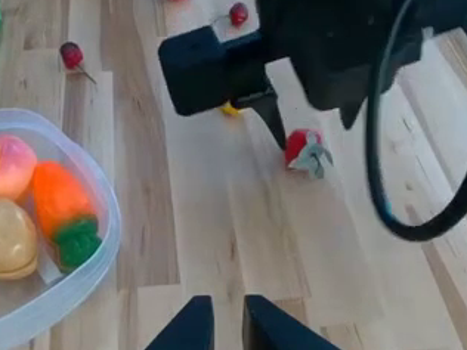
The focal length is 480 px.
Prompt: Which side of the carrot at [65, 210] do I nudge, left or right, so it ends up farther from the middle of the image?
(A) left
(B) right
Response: B

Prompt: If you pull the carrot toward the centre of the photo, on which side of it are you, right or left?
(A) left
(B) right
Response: B

